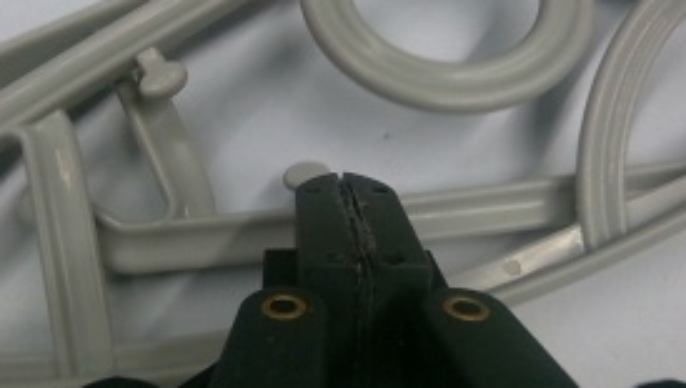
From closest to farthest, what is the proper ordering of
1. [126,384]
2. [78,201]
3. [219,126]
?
[126,384], [78,201], [219,126]

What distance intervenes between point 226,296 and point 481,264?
5.7cm

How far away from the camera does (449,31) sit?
146 mm

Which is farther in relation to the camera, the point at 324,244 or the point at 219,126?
the point at 219,126

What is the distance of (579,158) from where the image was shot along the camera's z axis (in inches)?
4.77

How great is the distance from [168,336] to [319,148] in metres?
0.055

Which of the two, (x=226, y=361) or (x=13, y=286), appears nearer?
(x=226, y=361)

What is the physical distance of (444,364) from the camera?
0.064 metres

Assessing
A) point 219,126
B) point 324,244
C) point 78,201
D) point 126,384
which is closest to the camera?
point 126,384

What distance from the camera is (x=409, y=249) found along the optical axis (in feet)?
0.263

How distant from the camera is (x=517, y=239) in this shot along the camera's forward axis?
12.7cm

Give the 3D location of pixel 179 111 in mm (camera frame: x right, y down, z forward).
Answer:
(-41, -21, 132)

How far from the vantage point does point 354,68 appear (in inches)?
4.55

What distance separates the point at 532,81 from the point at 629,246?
0.134 ft

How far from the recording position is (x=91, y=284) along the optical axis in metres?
0.103

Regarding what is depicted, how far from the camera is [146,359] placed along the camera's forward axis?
8.9 cm

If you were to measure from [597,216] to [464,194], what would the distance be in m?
0.028

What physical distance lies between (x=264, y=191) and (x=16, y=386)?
0.065 meters

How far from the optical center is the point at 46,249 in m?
0.102

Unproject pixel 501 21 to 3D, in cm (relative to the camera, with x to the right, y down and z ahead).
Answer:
(4.2, -4.6, 14.9)

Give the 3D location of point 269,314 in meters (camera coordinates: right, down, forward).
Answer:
(-0.010, 0.015, 0.069)

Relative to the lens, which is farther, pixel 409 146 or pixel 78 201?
pixel 409 146

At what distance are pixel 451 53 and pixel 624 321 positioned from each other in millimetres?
75
